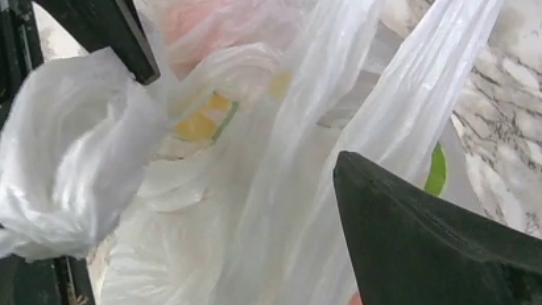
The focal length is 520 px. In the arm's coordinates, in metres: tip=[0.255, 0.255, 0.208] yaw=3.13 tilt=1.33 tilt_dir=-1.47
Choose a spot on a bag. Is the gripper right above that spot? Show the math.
Bag: pixel (230, 284)
Spot straight below the gripper: (338, 252)
Offset right in the image ≈ -0.006 m
Offset up in the image ≈ -0.028 m
Image right, in the arm's axes = (cos(yaw), sin(yaw)) = (cos(3.13), sin(3.13)) = (-1.000, 0.012)
Image up, in the arm's axes = (-sin(yaw), cos(yaw)) = (-0.012, -1.000)
Move = offset right × image right + offset up × image up = -0.006 × (-1.000, 0.012) + (-0.028) × (-0.012, -1.000) = (0.006, 0.028) m
New position = tip + move = (0.255, 0.255) + (0.006, 0.028) = (0.261, 0.283) m
Length of the move = √(0.006² + 0.028²) = 0.029 m
Lined up (within 0.02 m)? 0.029 ≥ 0.02, so no
